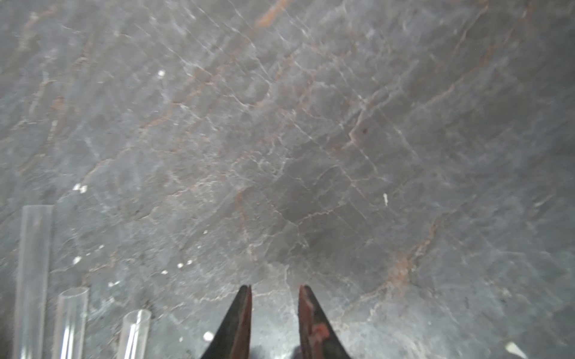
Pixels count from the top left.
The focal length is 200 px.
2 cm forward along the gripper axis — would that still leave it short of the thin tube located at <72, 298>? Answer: yep
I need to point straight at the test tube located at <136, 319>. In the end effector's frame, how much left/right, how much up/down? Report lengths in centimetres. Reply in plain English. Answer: The alignment correction needed for the test tube located at <136, 319> in gripper coordinates is 9.8 cm to the left and 5.6 cm down.
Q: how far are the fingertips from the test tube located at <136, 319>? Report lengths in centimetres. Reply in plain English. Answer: From the end effector fingertips to the test tube located at <136, 319> it is 11.5 cm.
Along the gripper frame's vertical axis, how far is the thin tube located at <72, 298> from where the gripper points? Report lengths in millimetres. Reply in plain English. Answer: The up/down move of the end effector in its own frame that lines it up with the thin tube located at <72, 298> is 56 mm down.
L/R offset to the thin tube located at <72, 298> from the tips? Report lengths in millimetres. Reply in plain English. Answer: I need to move sideways to line up with the thin tube located at <72, 298>, and the move is 156 mm to the left.
